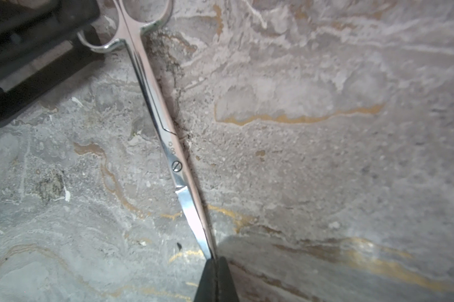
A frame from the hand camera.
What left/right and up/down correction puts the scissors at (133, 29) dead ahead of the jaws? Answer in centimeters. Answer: 4.5 cm to the left / 10.4 cm up
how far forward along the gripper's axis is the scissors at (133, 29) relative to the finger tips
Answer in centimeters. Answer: 6.6 cm
